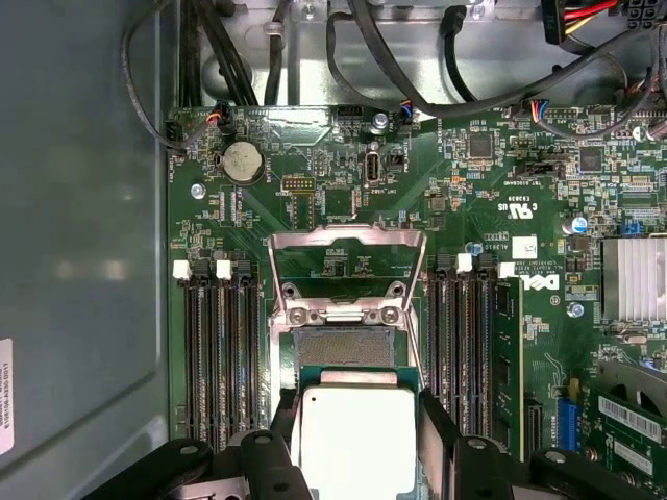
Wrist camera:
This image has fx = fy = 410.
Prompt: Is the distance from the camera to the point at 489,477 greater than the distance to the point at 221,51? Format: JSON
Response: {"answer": false}

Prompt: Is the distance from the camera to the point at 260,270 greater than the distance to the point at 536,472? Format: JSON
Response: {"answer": true}

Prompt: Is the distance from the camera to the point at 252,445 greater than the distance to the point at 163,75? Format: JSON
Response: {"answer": false}

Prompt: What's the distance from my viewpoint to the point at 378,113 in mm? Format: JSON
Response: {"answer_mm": 211}

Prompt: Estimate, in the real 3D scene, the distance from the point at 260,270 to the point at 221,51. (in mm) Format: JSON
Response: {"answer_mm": 121}

